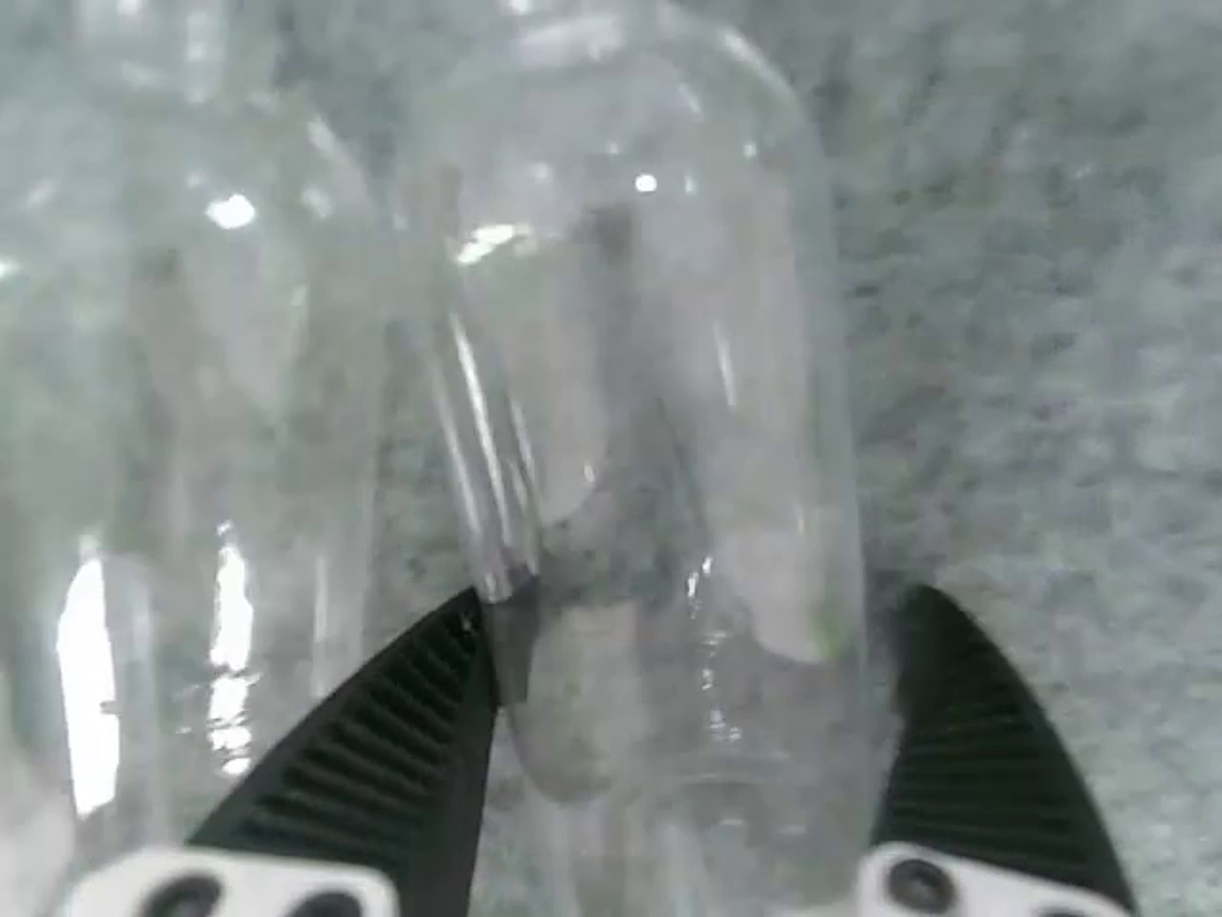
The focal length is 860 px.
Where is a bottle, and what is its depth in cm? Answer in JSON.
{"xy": [613, 176], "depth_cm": 9.2}
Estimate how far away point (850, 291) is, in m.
0.107
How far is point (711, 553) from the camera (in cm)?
10.8
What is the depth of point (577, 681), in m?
0.116
